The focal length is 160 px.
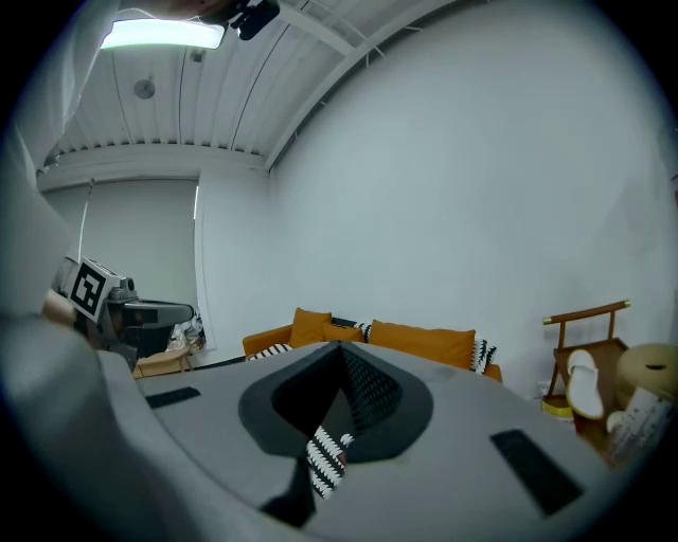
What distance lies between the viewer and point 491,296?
55.1cm

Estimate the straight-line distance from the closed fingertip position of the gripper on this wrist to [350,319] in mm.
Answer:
1136

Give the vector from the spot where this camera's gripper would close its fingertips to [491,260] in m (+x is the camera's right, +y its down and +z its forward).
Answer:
(0.653, -0.066, 0.444)

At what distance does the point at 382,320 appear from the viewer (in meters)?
0.978

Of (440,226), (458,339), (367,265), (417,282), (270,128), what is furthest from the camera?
(270,128)

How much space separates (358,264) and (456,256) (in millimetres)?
616

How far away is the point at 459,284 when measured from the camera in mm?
659

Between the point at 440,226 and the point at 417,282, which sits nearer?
the point at 440,226

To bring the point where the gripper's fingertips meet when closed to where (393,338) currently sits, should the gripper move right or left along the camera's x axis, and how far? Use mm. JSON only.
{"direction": "right", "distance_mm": 265}

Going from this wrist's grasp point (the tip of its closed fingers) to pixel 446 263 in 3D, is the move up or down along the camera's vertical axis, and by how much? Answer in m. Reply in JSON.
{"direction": "up", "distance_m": 0.058}

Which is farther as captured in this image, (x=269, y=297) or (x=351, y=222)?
(x=269, y=297)

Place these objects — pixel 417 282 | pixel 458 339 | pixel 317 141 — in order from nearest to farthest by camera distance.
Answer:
pixel 458 339 → pixel 417 282 → pixel 317 141

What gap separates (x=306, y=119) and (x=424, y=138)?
1.746 metres

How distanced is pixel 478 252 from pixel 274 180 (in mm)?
2663

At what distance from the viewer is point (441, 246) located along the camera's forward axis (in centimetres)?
71.9

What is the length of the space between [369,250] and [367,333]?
0.548m

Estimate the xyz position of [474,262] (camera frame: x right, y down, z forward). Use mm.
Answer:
(595, -9, 607)

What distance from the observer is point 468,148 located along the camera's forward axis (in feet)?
1.812

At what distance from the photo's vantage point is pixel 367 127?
991mm

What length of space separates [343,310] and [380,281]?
0.418 metres

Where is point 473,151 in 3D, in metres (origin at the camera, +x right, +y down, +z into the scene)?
(0.621, -0.534, 0.541)

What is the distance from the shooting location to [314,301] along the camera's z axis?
1511 millimetres

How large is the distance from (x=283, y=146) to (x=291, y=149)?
0.477 ft

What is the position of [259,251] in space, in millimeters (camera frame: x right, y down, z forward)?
(-1176, -179, 2114)

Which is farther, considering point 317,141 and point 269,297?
point 269,297

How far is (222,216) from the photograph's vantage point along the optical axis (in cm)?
184.4

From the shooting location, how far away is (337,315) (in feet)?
4.193
